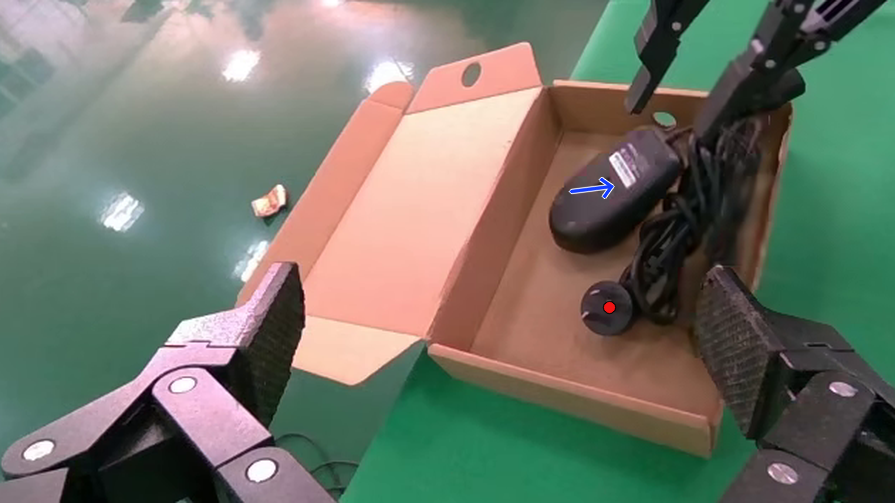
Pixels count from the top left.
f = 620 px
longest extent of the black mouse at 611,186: 0.10 m.
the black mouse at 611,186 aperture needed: 0.05 m.
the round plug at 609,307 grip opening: 0.04 m.
